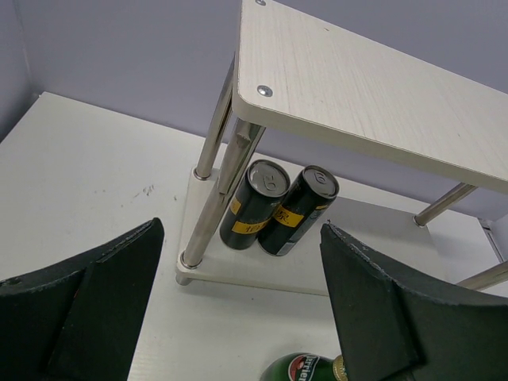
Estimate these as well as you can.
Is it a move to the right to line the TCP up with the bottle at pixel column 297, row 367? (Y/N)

Y.

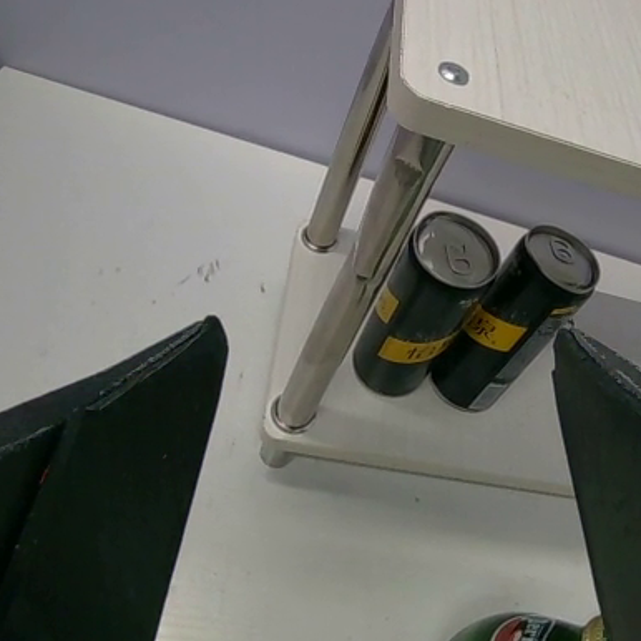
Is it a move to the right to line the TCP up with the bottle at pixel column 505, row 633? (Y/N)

Y.

